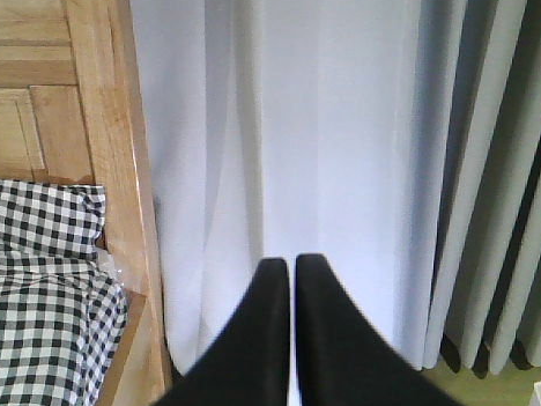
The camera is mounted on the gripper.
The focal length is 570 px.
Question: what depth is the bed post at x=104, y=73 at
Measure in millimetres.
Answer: Depth: 739 mm.

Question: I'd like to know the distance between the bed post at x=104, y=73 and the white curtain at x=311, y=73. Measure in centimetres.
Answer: Somewhere around 29.0 cm.

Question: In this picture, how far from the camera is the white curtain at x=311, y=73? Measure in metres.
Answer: Approximately 0.829 m.

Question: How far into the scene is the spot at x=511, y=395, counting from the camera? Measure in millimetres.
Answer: About 1254 mm.

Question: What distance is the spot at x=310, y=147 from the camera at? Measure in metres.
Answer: 0.879 m.

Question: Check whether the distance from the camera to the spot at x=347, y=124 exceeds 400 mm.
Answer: Yep

